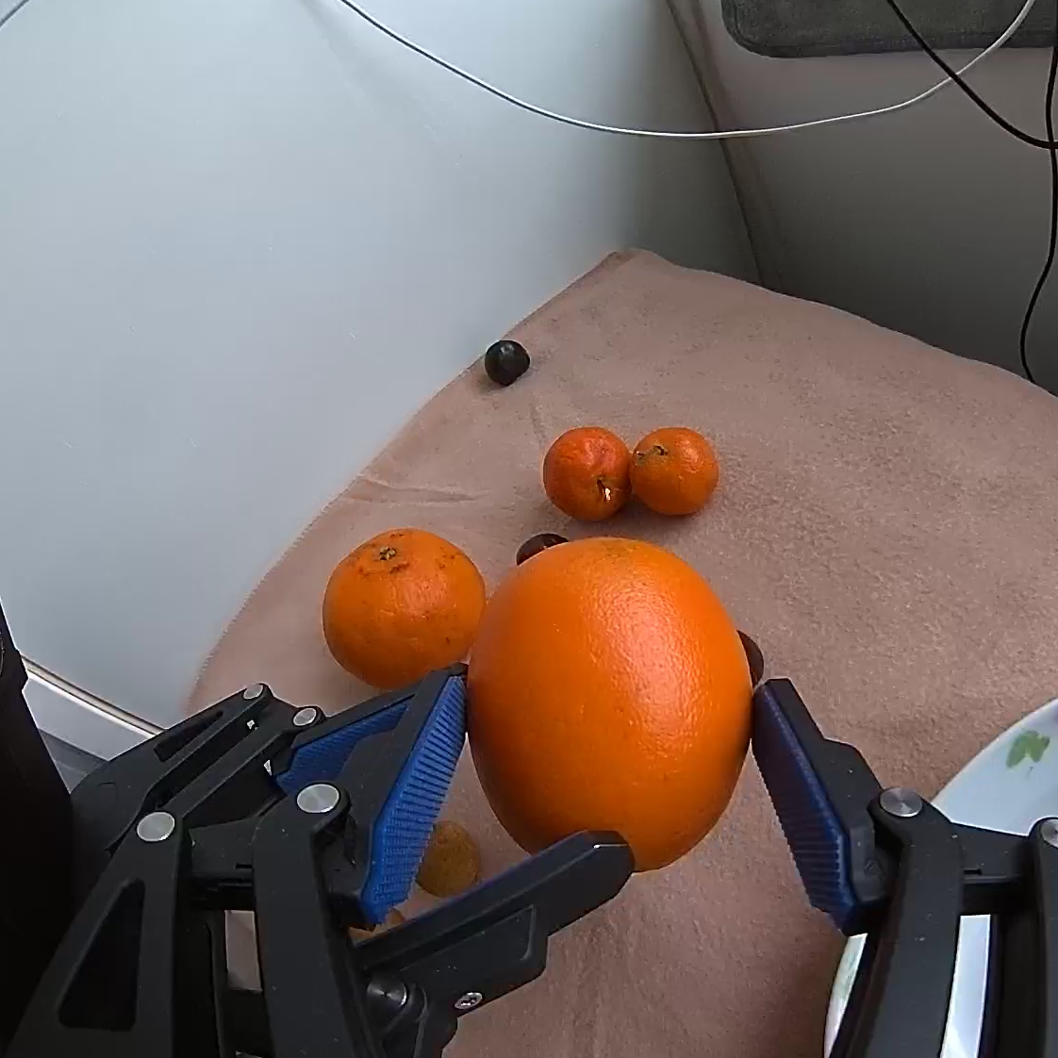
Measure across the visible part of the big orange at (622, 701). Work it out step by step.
Actual size ≈ 5.7 cm
Edge pixels: (467, 677), (749, 722)
Size in pixels = √((749 - 467)² + (722 - 677)²) = 286 px
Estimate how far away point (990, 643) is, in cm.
16.7
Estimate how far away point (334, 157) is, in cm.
23.4
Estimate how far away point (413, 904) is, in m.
0.191
